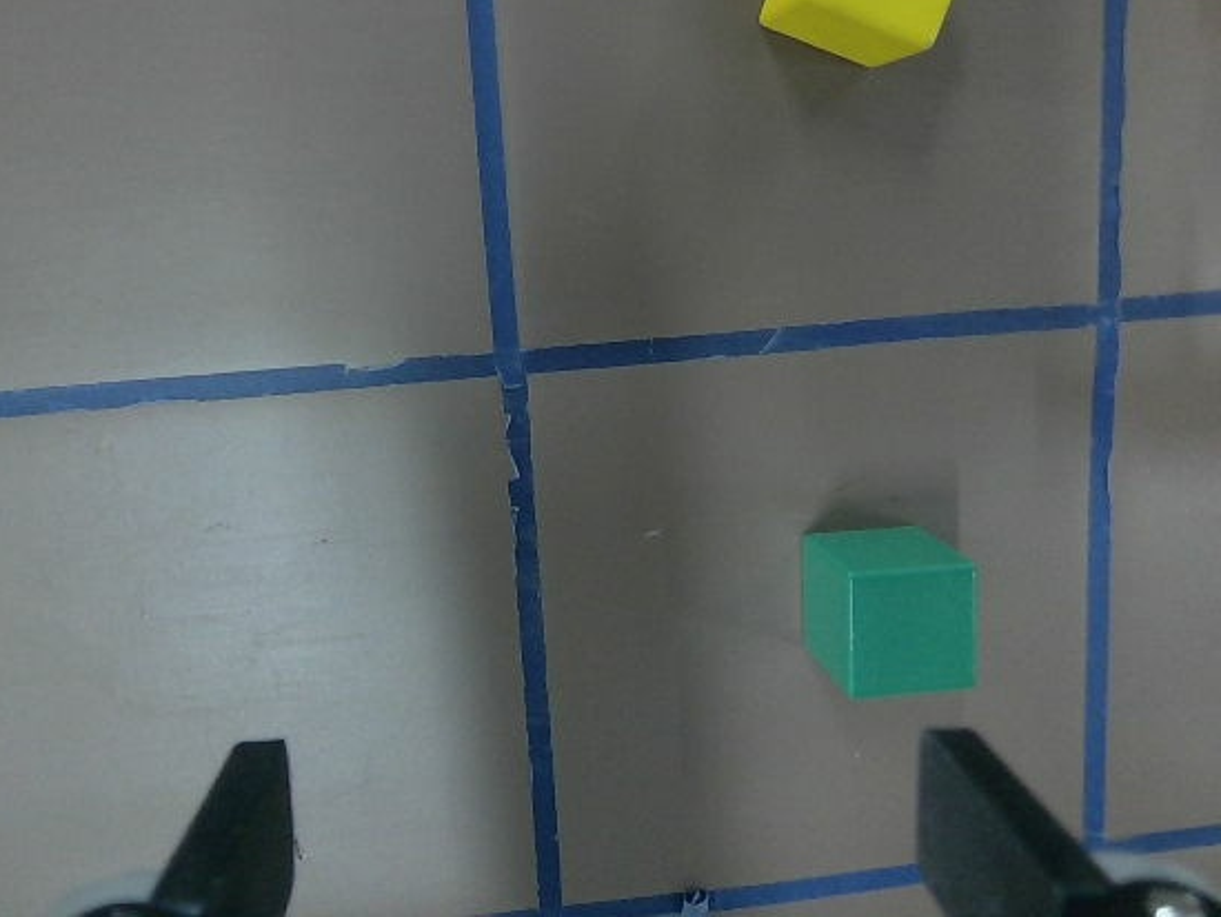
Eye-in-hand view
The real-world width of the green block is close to 6.5 cm.
